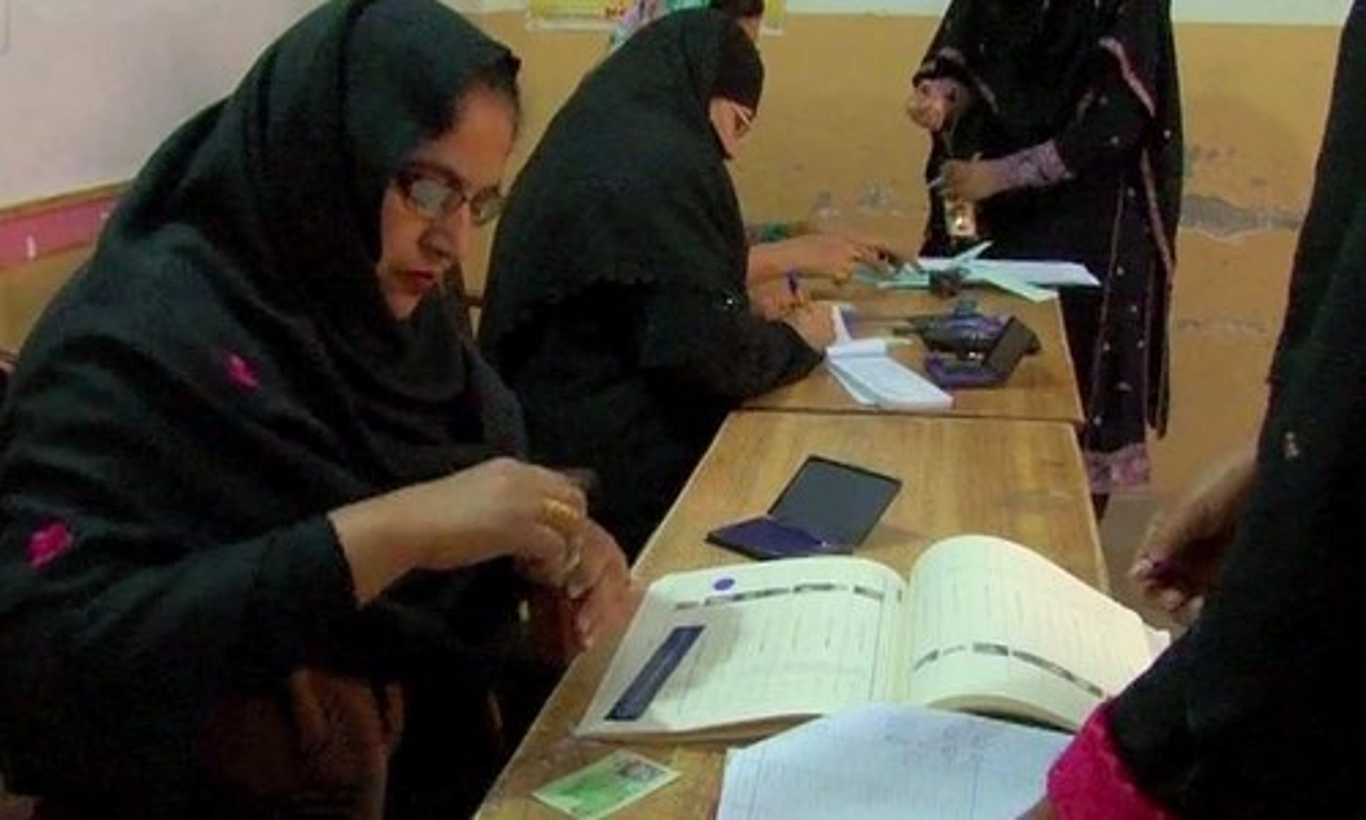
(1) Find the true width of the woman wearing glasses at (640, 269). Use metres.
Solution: 0.47 metres
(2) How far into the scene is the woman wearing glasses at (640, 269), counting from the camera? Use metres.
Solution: 3.63 metres
